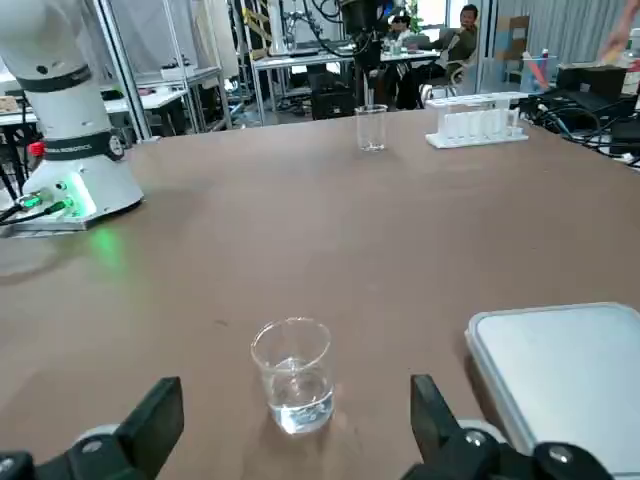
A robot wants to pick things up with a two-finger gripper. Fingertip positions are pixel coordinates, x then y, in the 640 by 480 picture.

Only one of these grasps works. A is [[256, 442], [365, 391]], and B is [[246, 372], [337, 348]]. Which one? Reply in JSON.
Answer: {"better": "B", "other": "misses"}

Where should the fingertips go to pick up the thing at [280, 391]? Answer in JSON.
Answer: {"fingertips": [[243, 380], [345, 359]]}

